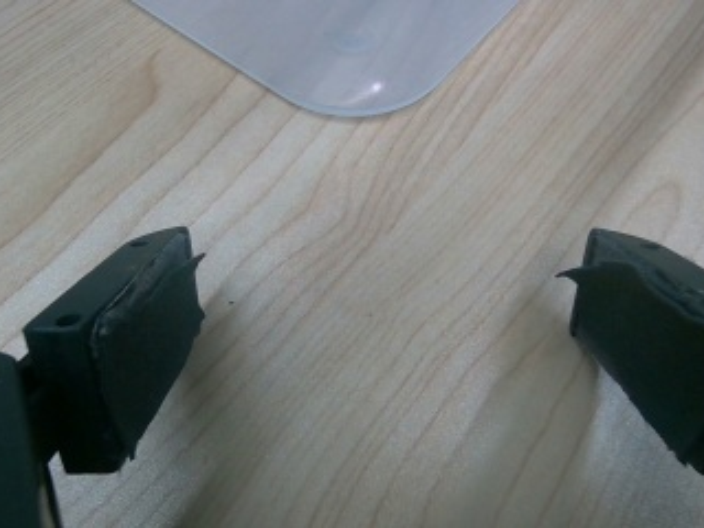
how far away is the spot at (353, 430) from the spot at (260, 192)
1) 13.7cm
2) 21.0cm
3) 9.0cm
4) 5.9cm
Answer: 4) 5.9cm
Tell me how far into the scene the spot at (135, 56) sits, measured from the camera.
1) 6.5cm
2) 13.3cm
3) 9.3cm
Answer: 2) 13.3cm
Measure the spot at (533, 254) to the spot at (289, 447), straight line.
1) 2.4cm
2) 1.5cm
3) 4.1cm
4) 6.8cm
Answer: 4) 6.8cm
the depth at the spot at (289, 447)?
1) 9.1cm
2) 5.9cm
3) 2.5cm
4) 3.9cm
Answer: 1) 9.1cm
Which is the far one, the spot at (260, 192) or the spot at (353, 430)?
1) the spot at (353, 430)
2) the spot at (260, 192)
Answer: 2) the spot at (260, 192)
